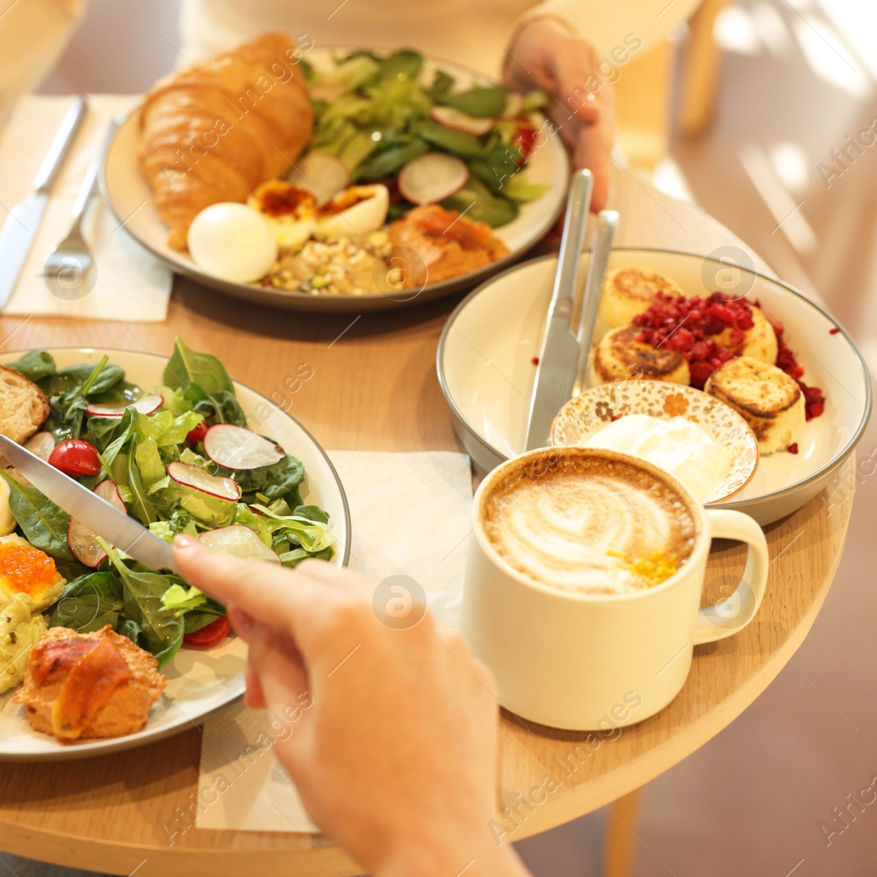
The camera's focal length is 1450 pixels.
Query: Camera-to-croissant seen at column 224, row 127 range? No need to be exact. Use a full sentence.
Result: From the look of it, the croissant seen at column 224, row 127 is 0.87 m from the camera.
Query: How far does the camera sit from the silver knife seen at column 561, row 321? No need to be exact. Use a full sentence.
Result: Looking through the camera, the silver knife seen at column 561, row 321 is about 0.73 m away.
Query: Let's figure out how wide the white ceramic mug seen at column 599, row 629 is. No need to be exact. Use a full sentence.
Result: To fit around the white ceramic mug seen at column 599, row 629, the fingers should spread 0.11 m.
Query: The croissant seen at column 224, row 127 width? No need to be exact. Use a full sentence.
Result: The true width of the croissant seen at column 224, row 127 is 0.09 m.
